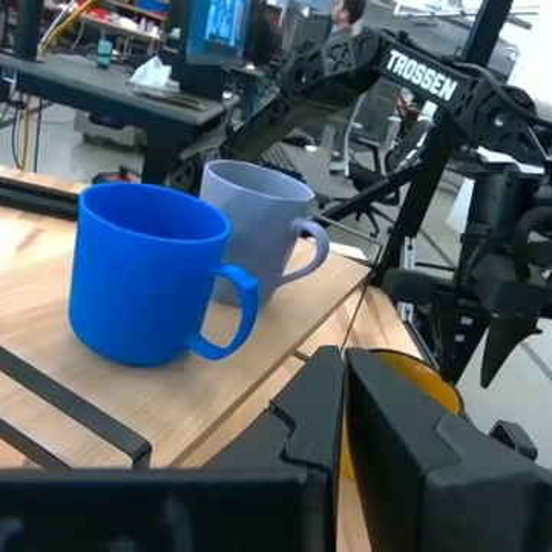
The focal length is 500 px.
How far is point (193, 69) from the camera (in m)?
1.361
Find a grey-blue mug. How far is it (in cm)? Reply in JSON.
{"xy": [266, 201], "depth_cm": 36.5}
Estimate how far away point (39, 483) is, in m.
0.034
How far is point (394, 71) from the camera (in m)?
0.520
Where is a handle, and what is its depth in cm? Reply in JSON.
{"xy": [204, 347], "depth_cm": 30.8}
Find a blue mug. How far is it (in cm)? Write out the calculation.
Position in the image: (118, 315)
Edge pixels: (73, 270), (258, 284)
Span in pixels = sqrt((258 - 73)**2 + (284 - 270)**2) = 186 px
Real span ~ 10.7 cm
Depth = focal length * real span / span in pixels = 500 * 10.7 / 186 = 28.8 cm
